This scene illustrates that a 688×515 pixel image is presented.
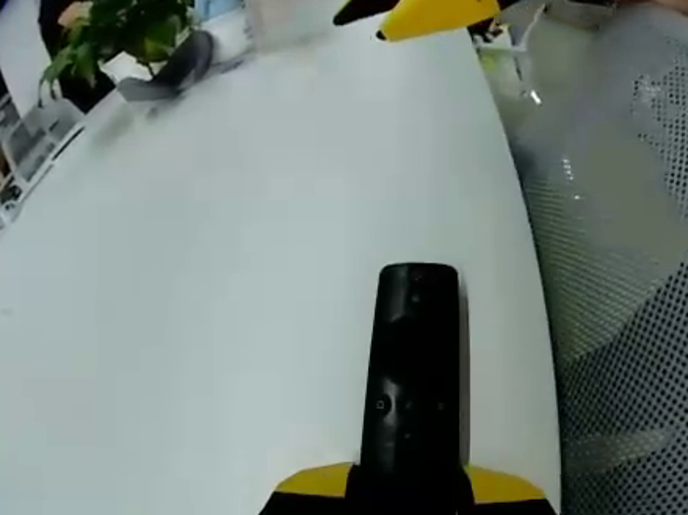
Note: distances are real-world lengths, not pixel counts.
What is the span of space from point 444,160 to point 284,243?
12.1cm

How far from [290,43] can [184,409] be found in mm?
562

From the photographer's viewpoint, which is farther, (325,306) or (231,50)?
(231,50)

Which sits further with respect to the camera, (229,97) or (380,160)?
(229,97)

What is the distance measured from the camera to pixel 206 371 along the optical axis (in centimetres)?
15.9

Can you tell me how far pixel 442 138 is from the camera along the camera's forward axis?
234 millimetres

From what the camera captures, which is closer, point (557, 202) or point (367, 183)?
point (557, 202)

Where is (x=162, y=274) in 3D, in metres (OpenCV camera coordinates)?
(-0.129, 0.008, 0.209)

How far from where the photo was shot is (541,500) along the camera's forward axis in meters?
0.06

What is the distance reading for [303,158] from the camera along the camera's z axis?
248mm

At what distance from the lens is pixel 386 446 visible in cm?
10.0

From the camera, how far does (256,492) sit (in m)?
0.12

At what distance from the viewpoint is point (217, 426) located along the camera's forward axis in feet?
0.46

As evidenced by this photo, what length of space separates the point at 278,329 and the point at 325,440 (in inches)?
2.39

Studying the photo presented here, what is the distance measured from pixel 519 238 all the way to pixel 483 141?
0.10 meters

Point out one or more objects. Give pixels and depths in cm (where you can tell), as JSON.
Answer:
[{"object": "potted plant", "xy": [130, 16]}, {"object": "black remote control", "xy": [416, 399], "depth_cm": 10.8}, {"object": "white table", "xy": [209, 259], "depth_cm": 20.6}]

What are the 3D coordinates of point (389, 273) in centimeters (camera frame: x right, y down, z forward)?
(1.9, 0.7, 13.9)

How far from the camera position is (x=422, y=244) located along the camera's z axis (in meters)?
0.18
